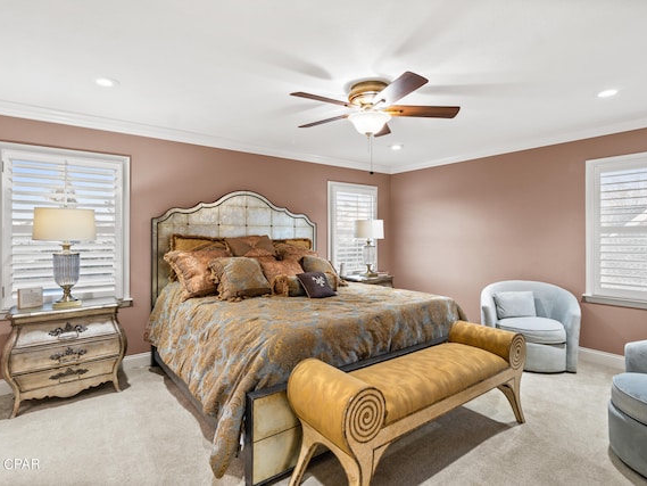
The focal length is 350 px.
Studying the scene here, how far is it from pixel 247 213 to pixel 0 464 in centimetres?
299

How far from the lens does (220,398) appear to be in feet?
6.68

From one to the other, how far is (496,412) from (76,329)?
347 cm

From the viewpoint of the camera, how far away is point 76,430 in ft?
8.11

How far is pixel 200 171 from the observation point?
13.4ft

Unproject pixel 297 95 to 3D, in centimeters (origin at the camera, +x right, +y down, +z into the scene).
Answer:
(-17, -97, 231)

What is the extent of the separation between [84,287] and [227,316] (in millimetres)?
1911

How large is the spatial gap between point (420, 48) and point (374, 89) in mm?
478

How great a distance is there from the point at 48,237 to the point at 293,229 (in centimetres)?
268

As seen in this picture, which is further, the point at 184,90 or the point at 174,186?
the point at 174,186

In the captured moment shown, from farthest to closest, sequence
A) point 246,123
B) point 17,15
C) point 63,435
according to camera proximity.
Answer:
point 246,123 → point 63,435 → point 17,15

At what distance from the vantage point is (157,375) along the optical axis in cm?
348

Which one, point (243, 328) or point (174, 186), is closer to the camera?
point (243, 328)

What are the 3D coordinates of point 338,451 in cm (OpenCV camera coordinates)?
(7, 102, 173)

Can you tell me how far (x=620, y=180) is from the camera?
3.69 m

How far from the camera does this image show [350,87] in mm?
2689

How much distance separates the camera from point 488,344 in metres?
2.66

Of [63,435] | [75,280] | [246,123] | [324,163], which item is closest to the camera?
[63,435]

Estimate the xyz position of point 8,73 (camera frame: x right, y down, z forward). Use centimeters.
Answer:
(-226, -121, 250)

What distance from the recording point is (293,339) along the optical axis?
6.82 feet

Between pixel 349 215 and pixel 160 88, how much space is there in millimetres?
3327

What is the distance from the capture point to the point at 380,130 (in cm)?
280
